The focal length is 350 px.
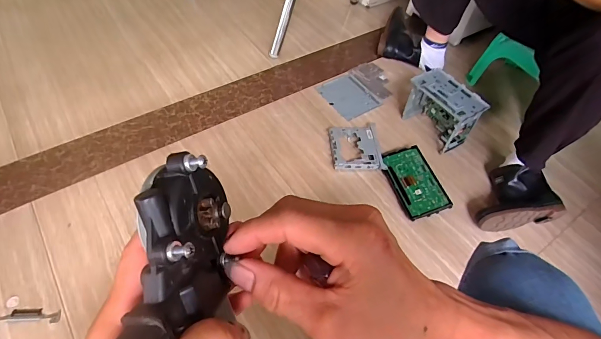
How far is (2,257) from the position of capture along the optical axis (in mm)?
765

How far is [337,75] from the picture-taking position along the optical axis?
118.0 centimetres

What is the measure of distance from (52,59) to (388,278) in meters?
1.356

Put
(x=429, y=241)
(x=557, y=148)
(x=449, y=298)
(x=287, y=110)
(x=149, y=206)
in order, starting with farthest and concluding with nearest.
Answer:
(x=287, y=110) → (x=429, y=241) → (x=557, y=148) → (x=449, y=298) → (x=149, y=206)

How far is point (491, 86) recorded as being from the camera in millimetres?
1236

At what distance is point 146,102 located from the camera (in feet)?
3.477

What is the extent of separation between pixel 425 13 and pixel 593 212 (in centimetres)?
72.8

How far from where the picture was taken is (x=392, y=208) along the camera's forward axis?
895mm

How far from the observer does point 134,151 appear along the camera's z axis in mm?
957

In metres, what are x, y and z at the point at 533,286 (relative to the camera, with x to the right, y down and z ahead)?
(0.215, 0.108, 0.319)

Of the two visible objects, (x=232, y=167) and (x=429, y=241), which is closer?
(x=429, y=241)

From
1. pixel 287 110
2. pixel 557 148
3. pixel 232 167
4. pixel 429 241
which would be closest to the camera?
pixel 557 148

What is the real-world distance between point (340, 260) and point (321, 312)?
0.103ft

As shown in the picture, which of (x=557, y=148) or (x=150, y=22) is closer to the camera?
(x=557, y=148)

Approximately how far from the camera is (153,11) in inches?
52.92

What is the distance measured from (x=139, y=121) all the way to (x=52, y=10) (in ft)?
2.261

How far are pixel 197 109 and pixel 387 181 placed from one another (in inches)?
23.83

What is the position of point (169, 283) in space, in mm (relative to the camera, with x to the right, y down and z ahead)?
(-65, 56, 171)

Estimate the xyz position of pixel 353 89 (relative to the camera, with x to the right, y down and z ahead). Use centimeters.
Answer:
(17.5, -26.6, 114.4)

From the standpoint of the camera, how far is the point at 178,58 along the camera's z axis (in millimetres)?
1169

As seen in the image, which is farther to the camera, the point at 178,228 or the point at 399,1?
the point at 399,1

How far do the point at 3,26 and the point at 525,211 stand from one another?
68.51 inches

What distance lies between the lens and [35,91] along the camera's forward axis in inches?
41.56
